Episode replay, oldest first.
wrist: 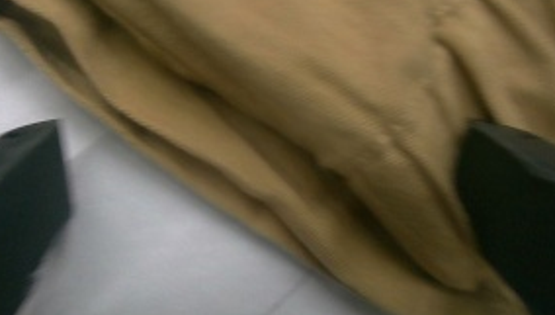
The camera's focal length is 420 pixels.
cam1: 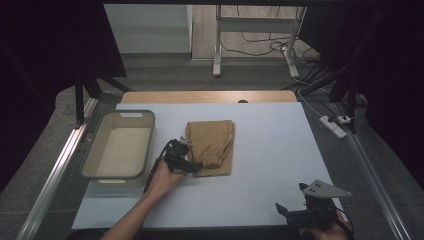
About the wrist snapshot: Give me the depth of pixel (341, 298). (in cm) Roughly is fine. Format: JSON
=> {"value_cm": 9}
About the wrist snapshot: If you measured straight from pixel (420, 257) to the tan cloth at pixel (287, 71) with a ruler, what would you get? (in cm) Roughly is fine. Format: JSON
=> {"value_cm": 4}
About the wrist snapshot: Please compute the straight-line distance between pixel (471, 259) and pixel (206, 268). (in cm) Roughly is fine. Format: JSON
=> {"value_cm": 5}
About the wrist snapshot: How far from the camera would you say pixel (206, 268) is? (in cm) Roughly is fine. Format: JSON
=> {"value_cm": 9}
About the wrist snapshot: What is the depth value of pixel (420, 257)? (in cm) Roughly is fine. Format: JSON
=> {"value_cm": 8}
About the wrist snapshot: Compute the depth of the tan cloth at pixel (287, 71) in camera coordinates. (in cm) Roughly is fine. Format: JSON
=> {"value_cm": 8}
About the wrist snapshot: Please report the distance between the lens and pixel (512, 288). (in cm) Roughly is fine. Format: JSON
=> {"value_cm": 7}
